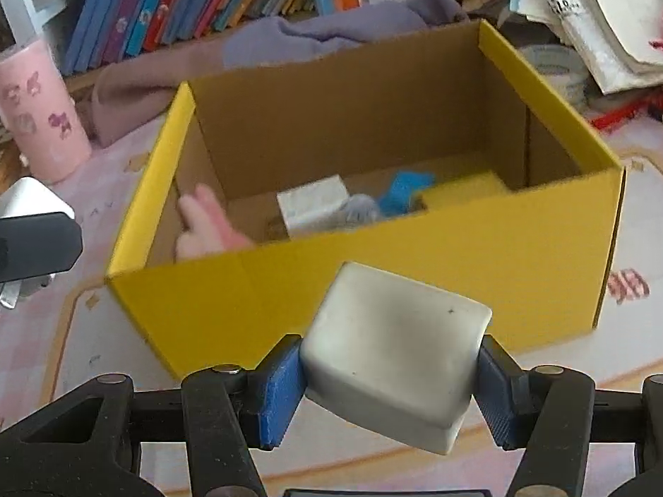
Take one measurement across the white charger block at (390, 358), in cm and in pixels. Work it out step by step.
Real size ≈ 4.0 cm
Endpoints: (367, 428), (417, 281)
Size in pixels = √((417 − 367)² + (428 − 281)²) = 155 px
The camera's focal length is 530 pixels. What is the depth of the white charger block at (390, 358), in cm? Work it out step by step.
Distance from the camera = focal length × real size / size in pixels = 530 × 4.0 / 155 = 13.7 cm
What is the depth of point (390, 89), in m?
0.395
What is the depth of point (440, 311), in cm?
13.2
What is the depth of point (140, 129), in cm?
58.5
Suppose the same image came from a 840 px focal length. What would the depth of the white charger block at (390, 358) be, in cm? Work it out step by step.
Distance from the camera = focal length × real size / size in pixels = 840 × 4.0 / 155 = 21.7 cm
